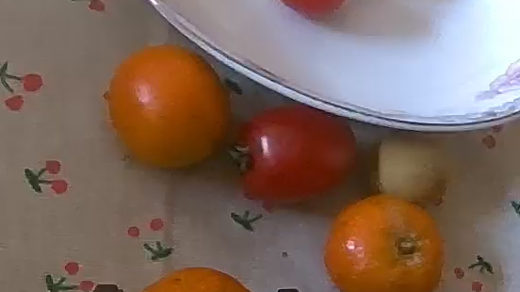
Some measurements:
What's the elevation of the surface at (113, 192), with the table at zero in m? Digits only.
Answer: 0.000
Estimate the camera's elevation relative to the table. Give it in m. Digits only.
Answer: 0.176
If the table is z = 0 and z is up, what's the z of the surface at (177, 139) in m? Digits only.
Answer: 0.021
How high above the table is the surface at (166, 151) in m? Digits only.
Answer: 0.017
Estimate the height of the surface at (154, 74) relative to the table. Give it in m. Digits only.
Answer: 0.027
